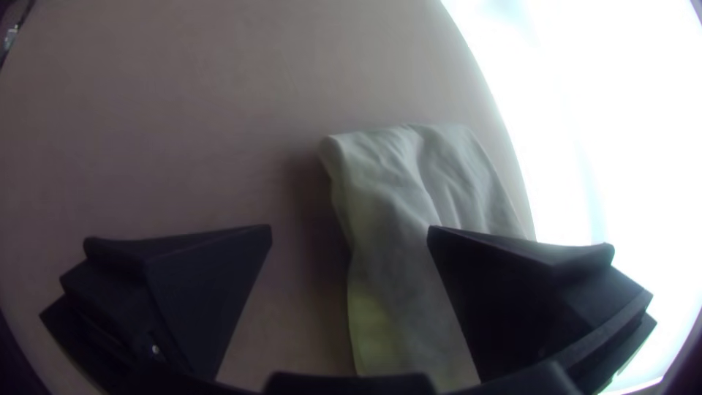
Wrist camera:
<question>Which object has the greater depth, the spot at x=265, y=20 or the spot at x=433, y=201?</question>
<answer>The spot at x=265, y=20.</answer>
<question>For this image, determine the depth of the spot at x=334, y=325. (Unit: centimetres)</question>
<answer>14.3 cm.</answer>
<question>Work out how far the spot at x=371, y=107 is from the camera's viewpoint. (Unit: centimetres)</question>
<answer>22.3 cm.</answer>
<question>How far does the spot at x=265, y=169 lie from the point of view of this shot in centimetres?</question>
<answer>15.1 cm.</answer>
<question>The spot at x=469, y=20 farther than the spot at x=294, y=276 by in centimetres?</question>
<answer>45.1 cm.</answer>
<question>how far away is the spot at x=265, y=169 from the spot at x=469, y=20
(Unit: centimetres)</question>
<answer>74.1 cm.</answer>
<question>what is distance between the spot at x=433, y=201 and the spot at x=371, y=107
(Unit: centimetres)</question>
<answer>11.0 cm.</answer>
